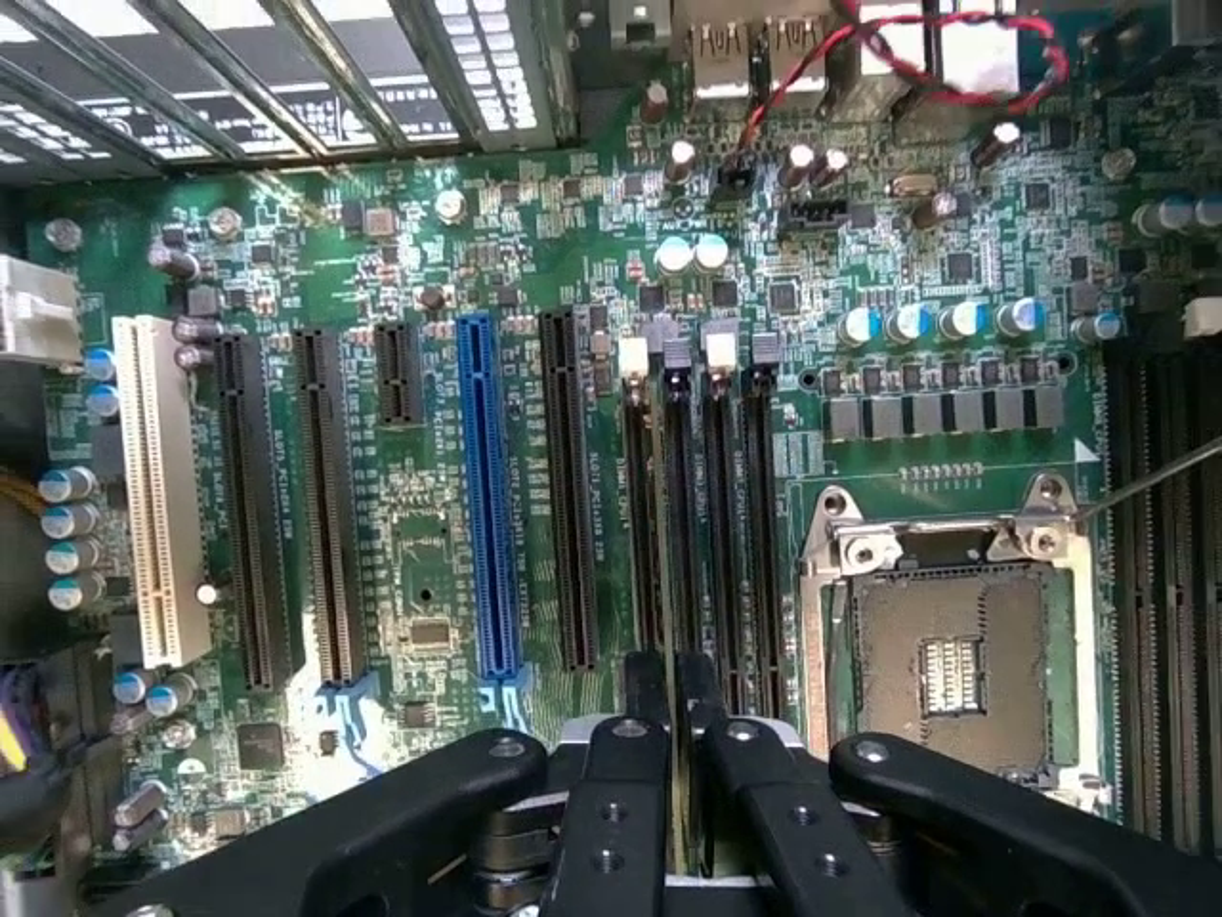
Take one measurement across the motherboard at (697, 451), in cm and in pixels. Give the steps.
True size ≈ 26.3 cm
Endpoints: (98, 481), (1105, 432)
Size in the image = √((1105 - 98)² + (481 - 432)²) = 1008 px
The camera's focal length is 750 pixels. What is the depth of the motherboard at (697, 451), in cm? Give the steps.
Distance from the camera = focal length · true size / size in the image = 750 · 26.3 / 1008 = 19.6 cm
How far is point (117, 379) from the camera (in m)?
0.180
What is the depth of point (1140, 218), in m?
0.192
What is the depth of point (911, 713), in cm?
19.5
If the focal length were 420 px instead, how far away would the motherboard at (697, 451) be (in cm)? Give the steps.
Distance from the camera = focal length · true size / size in the image = 420 · 26.3 / 1008 = 11.0 cm
